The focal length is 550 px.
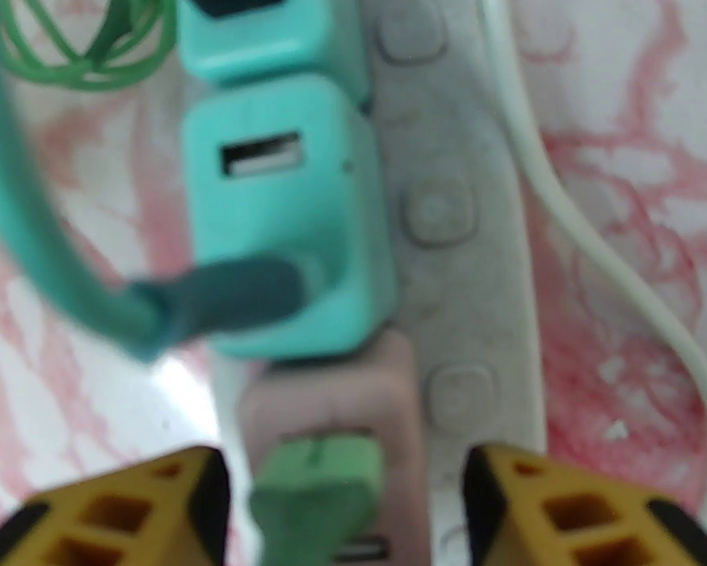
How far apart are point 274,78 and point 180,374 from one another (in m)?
0.11

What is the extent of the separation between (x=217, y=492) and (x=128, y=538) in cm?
3.0

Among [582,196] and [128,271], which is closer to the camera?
[582,196]

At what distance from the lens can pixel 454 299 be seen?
11.5 cm

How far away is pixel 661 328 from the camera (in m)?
0.14

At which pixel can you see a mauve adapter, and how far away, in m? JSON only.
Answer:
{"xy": [339, 394], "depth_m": 0.071}

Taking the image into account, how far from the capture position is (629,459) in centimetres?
13.8

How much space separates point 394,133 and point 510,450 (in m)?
0.07

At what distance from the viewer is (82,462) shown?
16.9 centimetres

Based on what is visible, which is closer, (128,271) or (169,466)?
(169,466)

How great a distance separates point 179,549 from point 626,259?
0.424 feet

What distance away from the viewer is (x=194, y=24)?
0.243 feet

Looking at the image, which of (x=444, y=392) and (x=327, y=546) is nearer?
(x=327, y=546)

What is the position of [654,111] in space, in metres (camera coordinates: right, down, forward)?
(0.088, -0.047, 0.132)

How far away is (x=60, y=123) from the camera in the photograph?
165mm

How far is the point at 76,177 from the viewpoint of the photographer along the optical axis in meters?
0.16

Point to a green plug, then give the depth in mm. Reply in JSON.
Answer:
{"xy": [315, 480], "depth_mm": 60}

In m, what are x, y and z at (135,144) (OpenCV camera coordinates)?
(-0.070, -0.043, 0.159)

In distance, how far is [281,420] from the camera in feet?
0.24
